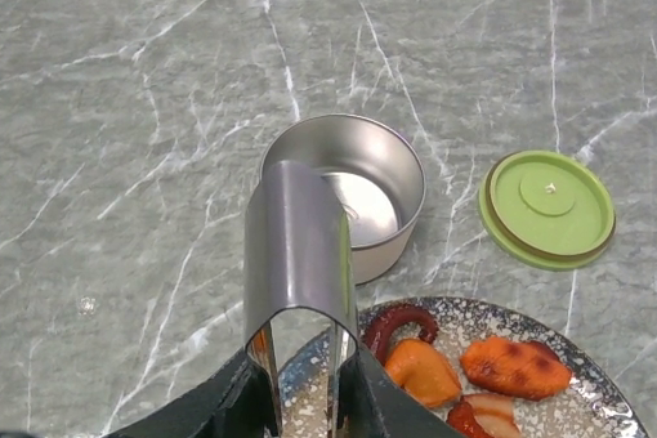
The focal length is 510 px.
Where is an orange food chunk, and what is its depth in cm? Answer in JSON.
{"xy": [418, 366], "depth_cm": 33.1}
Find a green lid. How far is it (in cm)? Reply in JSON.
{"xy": [546, 211], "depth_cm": 41.3}
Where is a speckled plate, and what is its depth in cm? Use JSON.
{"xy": [590, 418], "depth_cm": 34.0}
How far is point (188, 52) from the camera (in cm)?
47.7
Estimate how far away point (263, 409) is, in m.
0.13
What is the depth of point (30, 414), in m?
0.32
